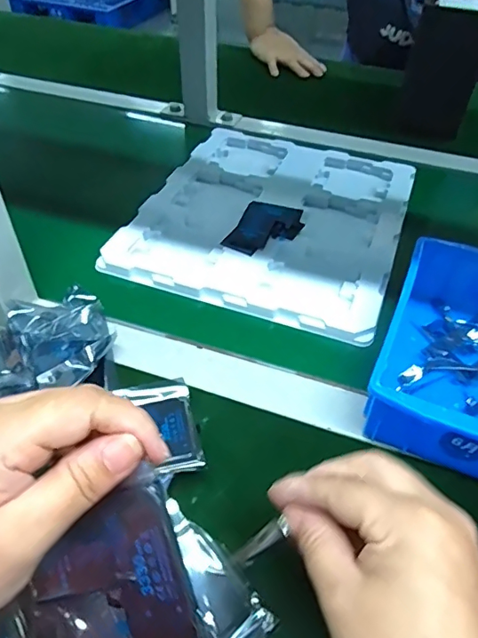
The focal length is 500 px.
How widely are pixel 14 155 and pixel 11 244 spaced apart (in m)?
0.32

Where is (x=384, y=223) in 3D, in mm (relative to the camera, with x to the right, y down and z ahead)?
(164, -108, 564)

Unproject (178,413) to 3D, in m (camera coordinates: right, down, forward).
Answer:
(-0.045, 0.070, 0.371)

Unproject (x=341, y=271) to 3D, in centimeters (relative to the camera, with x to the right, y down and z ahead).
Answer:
(10.4, -4.8, 50.7)

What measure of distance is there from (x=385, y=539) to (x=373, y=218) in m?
0.45

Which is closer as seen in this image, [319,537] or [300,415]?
[319,537]

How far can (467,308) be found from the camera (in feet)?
1.54

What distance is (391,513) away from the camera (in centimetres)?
19.3

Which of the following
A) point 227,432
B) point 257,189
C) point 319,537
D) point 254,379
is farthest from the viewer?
point 257,189

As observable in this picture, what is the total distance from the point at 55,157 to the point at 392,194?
43.4 centimetres

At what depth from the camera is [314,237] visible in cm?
54.0

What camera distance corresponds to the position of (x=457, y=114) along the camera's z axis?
2.292 ft

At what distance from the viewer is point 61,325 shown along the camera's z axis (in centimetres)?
43.5

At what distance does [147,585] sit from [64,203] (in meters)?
0.53

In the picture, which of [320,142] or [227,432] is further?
[320,142]

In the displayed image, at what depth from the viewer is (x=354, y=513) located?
203 millimetres

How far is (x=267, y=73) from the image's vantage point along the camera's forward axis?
917 mm

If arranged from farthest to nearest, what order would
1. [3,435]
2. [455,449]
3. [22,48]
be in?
[22,48], [455,449], [3,435]

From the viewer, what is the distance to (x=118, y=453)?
19.0 centimetres

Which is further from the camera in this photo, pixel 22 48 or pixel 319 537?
pixel 22 48

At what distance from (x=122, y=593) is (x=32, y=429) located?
0.257 feet

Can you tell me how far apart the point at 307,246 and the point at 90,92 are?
50.9 centimetres

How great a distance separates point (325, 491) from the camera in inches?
8.57
